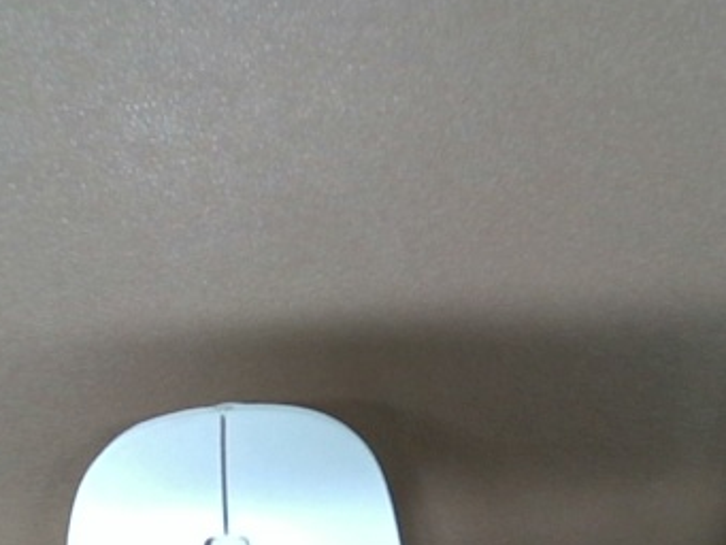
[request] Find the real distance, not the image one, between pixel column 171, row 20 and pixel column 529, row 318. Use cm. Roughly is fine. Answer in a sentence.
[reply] distance from pixel column 171, row 20 to pixel column 529, row 318 is roughly 8cm
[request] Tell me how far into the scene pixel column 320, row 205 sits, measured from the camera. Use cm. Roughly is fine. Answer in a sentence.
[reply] The camera is separated from pixel column 320, row 205 by 15cm.
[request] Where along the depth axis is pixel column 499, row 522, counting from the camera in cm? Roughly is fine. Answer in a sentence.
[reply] The image puts pixel column 499, row 522 at a depth of 15cm.
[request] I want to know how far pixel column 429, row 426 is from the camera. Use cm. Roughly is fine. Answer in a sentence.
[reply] The image puts pixel column 429, row 426 at a depth of 15cm.
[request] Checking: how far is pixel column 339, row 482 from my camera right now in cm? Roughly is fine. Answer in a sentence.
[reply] The camera sees pixel column 339, row 482 at a depth of 14cm.
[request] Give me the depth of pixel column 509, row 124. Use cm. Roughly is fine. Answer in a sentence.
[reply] The camera depth at pixel column 509, row 124 is 15cm.
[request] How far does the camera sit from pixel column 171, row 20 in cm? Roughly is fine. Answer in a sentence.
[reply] From the viewpoint of this photo, pixel column 171, row 20 is 14cm away.
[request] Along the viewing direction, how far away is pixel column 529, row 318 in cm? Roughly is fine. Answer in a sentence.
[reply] The range from the camera to pixel column 529, row 318 is 15cm.
